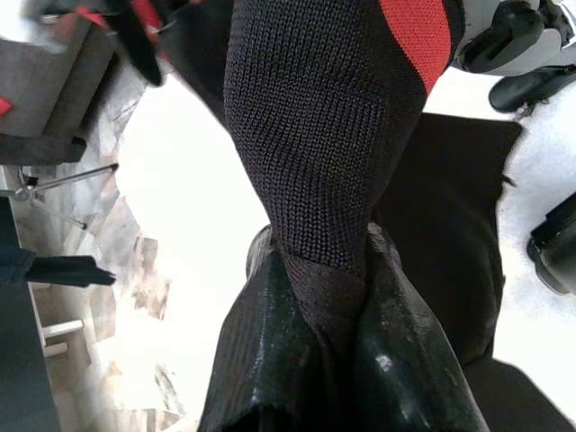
Question: Looking at this photo, what's the depth of point (516, 307), in mm? A rough figure will do. Format: JSON
Answer: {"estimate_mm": 678}

Question: Depth to point (343, 22), please. Report lengths in mm. A rough figure will do. Format: JSON
Answer: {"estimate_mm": 66}

Question: depth of the knit fabric seen at (314, 134)
Report lengths in mm. A rough figure will do. Format: JSON
Answer: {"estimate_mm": 64}

Question: So how far away from us is point (283, 163) in this picture, in mm? A rough figure will do. Format: JSON
Answer: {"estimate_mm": 64}

Question: how much behind point (387, 30) is point (550, 178)
Report lengths in mm. A rough figure will do. Format: JSON
Answer: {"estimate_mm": 580}

Question: How far is point (417, 31) from me, looking through this camera, in mm? A rough figure will do. Format: JSON
Answer: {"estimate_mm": 76}

